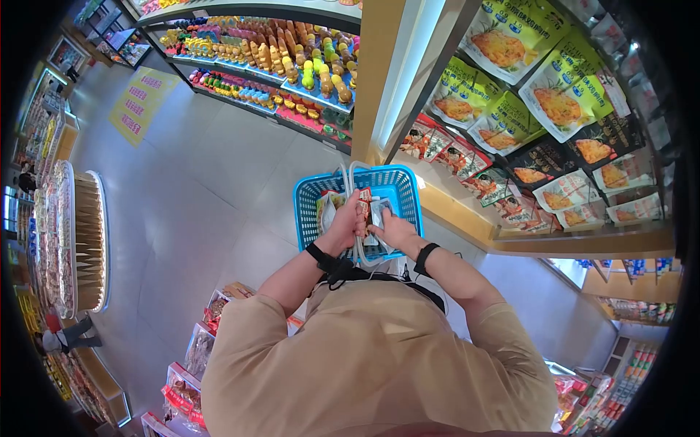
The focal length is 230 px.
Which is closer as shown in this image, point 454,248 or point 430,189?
point 430,189

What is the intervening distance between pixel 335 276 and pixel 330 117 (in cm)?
104.1

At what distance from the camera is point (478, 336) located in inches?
11.31

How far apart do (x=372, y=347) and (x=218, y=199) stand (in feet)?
5.43

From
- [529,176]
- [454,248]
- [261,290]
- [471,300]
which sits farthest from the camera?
[454,248]

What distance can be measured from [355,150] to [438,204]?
71.3 centimetres

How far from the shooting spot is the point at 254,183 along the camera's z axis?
155.1cm

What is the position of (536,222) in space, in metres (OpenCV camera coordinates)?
(0.949, 0.073, 0.832)

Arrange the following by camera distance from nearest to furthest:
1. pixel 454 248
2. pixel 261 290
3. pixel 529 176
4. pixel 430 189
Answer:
pixel 261 290, pixel 529 176, pixel 430 189, pixel 454 248

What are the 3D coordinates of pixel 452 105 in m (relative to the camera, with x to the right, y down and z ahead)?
(0.305, -0.298, 0.551)

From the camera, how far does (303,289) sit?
1.430 ft

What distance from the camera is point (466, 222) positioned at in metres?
1.42

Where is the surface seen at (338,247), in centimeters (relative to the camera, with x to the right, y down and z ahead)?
(-2.0, 8.4, 48.1)

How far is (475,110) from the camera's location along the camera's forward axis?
0.53 metres

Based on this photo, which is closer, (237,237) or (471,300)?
(471,300)

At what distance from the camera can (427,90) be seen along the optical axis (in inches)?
18.88

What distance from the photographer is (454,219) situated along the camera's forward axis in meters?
1.41

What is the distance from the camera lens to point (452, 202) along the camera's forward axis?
138.3cm

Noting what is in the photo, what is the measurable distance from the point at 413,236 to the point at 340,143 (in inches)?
40.97

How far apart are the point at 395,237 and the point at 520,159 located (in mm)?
486

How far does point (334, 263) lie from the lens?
1.600 feet

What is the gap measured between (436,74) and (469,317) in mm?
525
